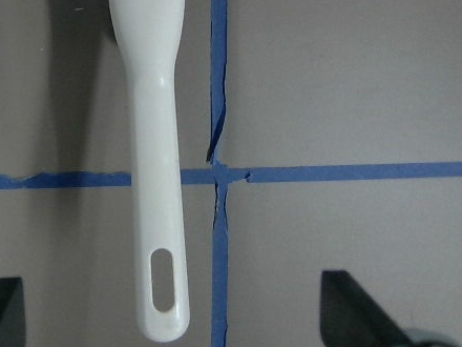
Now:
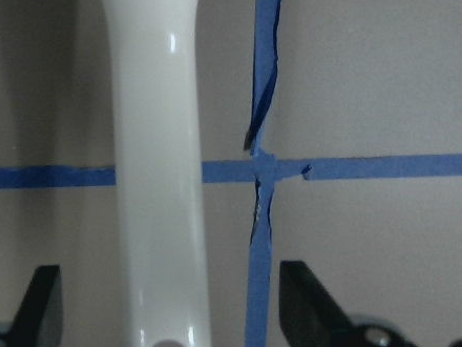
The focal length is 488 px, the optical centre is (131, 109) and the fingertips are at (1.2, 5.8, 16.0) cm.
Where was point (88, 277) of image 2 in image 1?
[102, 254]
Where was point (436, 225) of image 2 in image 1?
[338, 216]
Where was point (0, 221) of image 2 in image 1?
[42, 211]
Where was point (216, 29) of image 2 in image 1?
[187, 82]
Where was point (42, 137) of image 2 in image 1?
[74, 151]
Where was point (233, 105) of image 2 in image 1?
[198, 131]
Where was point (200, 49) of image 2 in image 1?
[177, 93]
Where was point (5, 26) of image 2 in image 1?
[54, 79]
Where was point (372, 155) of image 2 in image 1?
[290, 165]
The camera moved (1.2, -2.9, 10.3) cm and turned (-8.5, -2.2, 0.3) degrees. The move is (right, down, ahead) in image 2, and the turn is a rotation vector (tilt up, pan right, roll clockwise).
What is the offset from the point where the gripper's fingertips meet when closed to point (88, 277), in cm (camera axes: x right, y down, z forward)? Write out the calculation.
Match in image 1: (102, 254)
Lens distortion: small
With the camera's turn undone = (102, 254) rotated by (8.5, 2.2, -0.3) degrees = (122, 178)
Parallax in y = 178 - 277 = -99 px
Pixels from centre = 178 - 109 = 69 px
Depth = (focal length * move down - pixels from centre * move ahead) / parallax = (488 * (-2.9) - 69 * 10.3) / (-99) = (-1415.2 - 710.7) / (-99) = -2125.9 / (-99) = 21.5 cm
Right of the camera = (x - centre x) * depth / focal length = (88 - 131) * 21.5 / 488 = -1.9 cm
Down from the camera = (y - centre y) * depth / focal length = (277 - 109) * 21.5 / 488 = 7.4 cm
Offset = (right, down, depth) - fingertips = (-1.9, 7.4, 21.5) - (1.2, 5.8, 16.0) = (-3.1, 1.6, 5.5) cm
Between the fingers? no
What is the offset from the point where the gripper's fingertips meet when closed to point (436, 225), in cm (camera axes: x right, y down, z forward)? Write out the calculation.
Match in image 1: (338, 216)
Lens distortion: small
With the camera's turn undone = (338, 216) rotated by (8.5, 2.2, -0.3) degrees = (356, 142)
Parallax in y = 142 - 225 = -83 px
Pixels from centre = 142 - 109 = 33 px
Depth = (focal length * move down - pixels from centre * move ahead) / parallax = (488 * (-2.9) - 33 * 10.3) / (-83) = (-1415.2 - 339.9) / (-83) = -1755.1 / (-83) = 21.1 cm
Right of the camera = (x - centre x) * depth / focal length = (436 - 131) * 21.1 / 488 = 13.2 cm
Down from the camera = (y - centre y) * depth / focal length = (225 - 109) * 21.1 / 488 = 5.0 cm
Offset = (right, down, depth) - fingertips = (13.2, 5.0, 21.1) - (1.2, 5.8, 16.0) = (12.0, -0.8, 5.1) cm
Between the fingers? no
